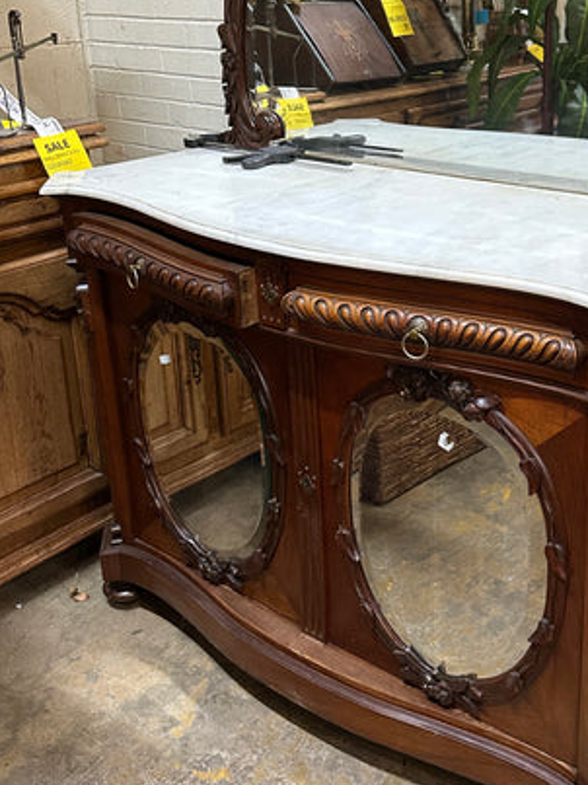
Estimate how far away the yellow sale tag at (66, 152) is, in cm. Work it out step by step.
Edges: (39, 159), (85, 147)
Physical size ≈ 9.7 cm
Size in the image = √((85 − 39)² + (159 − 147)²) = 48 px
Focal length ≈ 920 px
Depth = focal length × physical size ÷ size in the image = 920 × 9.7 ÷ 48 = 185.9 cm
